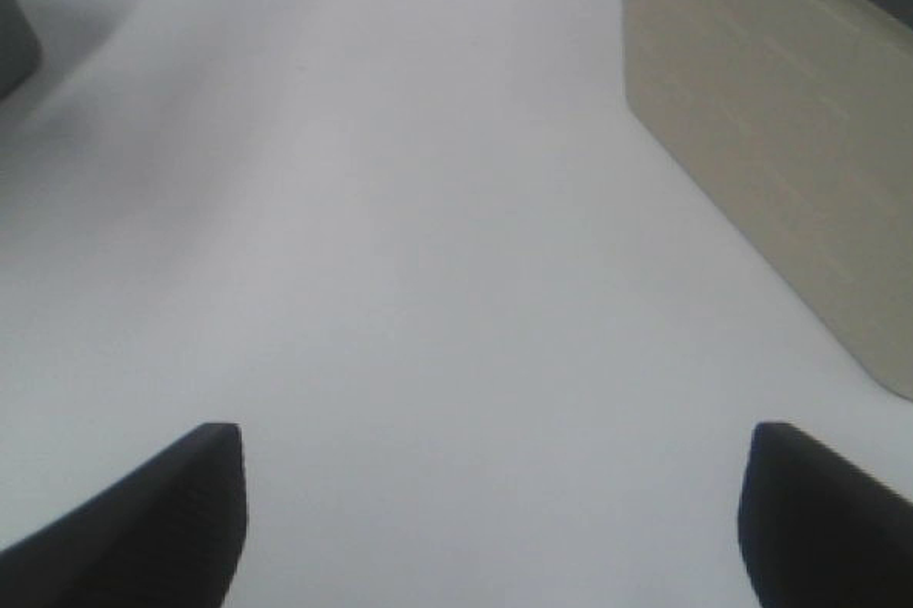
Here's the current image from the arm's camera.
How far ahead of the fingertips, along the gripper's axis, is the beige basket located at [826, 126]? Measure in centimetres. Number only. 24.8
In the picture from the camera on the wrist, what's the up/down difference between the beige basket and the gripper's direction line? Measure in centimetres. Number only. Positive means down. -1.1
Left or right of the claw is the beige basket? right
